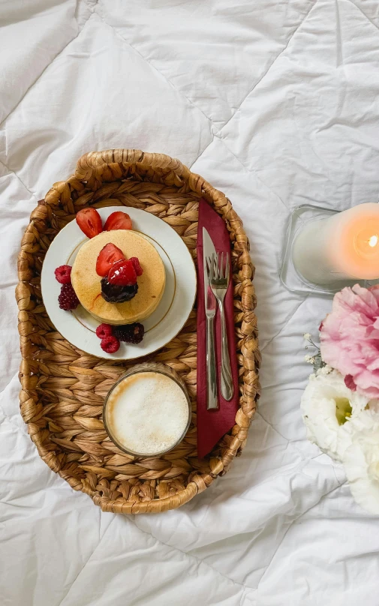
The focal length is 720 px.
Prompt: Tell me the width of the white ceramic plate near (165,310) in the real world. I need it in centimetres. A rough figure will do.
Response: 19cm

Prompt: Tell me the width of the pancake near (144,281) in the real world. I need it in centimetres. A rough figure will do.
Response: 11cm

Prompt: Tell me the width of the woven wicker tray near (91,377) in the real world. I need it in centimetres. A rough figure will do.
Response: 29cm

